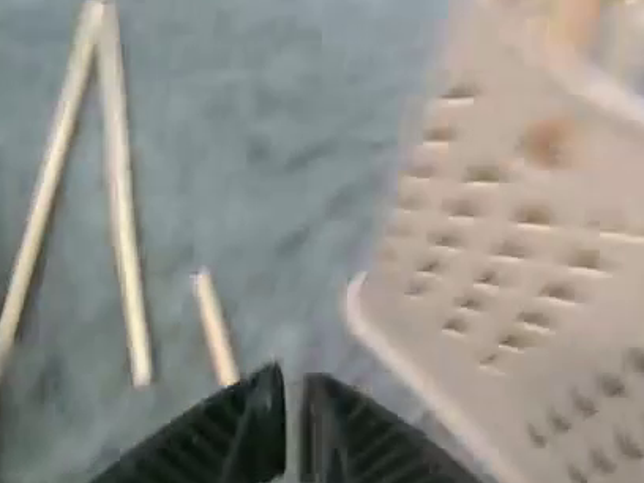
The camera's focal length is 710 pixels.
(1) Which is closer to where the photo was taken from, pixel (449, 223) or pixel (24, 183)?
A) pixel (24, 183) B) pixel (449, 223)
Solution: B
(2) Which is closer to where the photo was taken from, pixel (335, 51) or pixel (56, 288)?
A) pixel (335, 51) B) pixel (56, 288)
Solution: B
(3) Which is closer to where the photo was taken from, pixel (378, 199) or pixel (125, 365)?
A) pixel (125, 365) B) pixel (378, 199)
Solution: A
